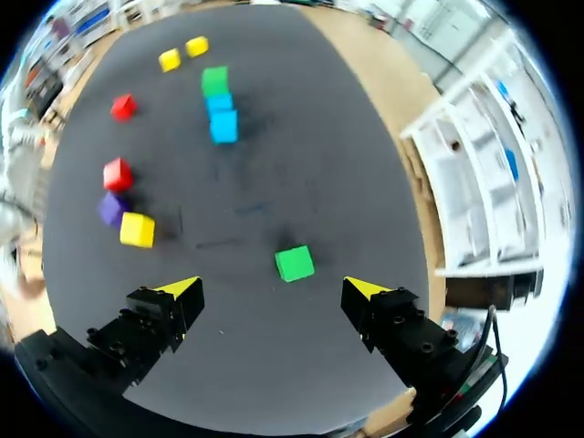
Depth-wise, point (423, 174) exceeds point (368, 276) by 89.9 cm.
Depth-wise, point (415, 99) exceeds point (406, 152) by 21.6 cm.
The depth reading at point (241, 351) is 17.8 cm.
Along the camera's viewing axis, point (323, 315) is 20.1 cm out.
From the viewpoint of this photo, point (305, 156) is 24.1 cm away.
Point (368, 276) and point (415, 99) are 220.9 cm apart.
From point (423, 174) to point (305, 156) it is 137.0 cm.
